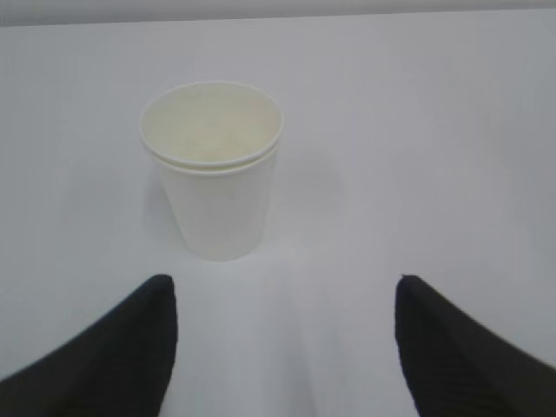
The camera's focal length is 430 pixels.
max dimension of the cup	10.7 centimeters
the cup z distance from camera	25.4 centimeters
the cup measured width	6.7 centimeters
